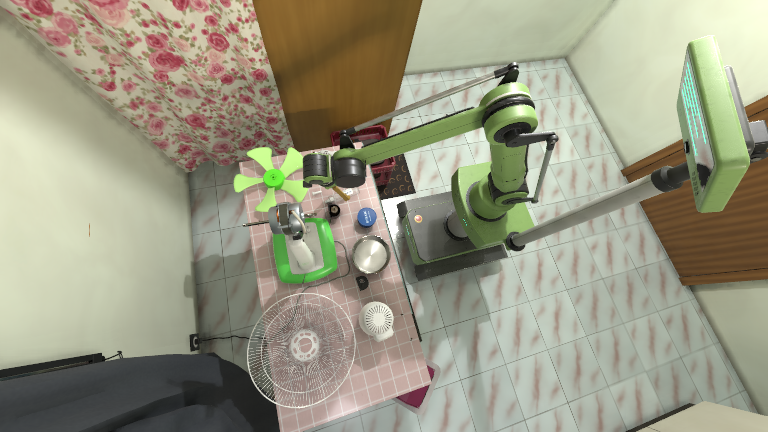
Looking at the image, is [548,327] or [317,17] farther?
[548,327]

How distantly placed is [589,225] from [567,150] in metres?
0.630

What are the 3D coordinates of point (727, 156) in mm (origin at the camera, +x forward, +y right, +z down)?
(415, 495, -86)

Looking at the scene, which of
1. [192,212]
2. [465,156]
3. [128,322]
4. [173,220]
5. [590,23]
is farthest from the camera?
[590,23]

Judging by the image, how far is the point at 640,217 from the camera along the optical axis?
2.208 meters

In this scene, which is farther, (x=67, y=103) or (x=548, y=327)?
(x=548, y=327)

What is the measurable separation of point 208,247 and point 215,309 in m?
0.368

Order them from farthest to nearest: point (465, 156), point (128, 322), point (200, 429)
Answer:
point (465, 156) → point (128, 322) → point (200, 429)

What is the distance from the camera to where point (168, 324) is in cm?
131.7

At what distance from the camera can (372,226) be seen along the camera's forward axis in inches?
46.09

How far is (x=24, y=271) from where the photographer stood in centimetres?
75.3

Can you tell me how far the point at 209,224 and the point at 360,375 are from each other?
1.352 m

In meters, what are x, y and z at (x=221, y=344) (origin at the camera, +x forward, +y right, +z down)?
(1.576, -0.890, 0.704)

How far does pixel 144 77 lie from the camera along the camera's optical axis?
1.144 metres

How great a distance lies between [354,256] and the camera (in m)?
1.111

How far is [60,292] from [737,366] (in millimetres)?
3536

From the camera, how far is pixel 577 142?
2359 mm

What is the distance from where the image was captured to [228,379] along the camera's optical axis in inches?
50.62

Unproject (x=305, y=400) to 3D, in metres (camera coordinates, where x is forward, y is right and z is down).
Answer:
(0.952, -0.260, 0.610)

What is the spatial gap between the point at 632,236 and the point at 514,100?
2.200 meters

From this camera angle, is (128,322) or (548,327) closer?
(128,322)

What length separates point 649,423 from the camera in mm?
1722

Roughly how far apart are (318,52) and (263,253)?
2.858 feet
